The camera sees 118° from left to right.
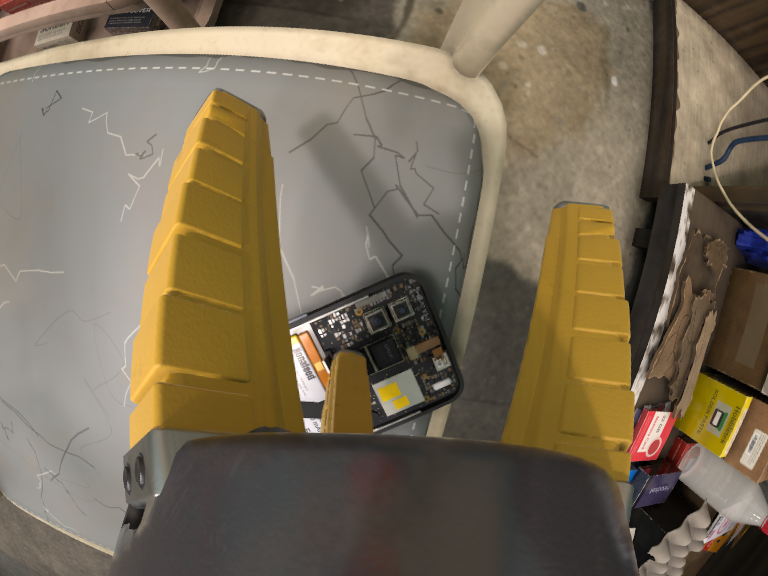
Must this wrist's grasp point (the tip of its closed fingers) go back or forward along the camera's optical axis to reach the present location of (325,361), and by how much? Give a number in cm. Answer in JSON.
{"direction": "forward", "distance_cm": 3.7}

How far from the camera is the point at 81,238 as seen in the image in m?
0.161

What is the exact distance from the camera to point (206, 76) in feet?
0.508

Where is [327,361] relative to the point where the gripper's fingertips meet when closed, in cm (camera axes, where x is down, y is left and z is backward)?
(5.1, 2.9, -3.9)

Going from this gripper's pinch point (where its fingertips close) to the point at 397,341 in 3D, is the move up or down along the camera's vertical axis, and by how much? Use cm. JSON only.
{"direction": "down", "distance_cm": 4.3}

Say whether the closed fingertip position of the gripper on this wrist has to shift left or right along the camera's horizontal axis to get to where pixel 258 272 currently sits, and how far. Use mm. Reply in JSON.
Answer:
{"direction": "left", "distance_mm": 25}

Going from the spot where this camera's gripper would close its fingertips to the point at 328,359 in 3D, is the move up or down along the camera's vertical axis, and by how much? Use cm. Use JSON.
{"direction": "down", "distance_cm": 5.0}

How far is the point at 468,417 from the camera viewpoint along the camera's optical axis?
0.688 m

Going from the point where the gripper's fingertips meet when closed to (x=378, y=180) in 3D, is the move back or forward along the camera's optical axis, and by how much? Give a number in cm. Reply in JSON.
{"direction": "forward", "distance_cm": 4.1}

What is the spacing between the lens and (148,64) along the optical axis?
0.490ft

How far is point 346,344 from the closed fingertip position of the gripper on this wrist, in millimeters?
70

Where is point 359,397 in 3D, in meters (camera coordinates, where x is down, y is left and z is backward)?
(0.041, 0.009, -0.135)

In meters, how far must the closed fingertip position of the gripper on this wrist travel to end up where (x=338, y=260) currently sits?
0.052

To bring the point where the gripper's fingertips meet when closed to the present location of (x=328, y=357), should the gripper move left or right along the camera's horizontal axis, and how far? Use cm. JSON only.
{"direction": "left", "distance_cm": 2.9}

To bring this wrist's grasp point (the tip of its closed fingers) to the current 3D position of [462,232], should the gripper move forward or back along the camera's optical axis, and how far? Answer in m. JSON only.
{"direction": "forward", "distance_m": 0.052}

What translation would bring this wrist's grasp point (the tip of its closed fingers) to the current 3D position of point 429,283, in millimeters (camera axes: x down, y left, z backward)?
(13, -21, -53)

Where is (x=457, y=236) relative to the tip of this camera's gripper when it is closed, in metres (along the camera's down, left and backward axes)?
(-0.011, -0.035, -0.051)
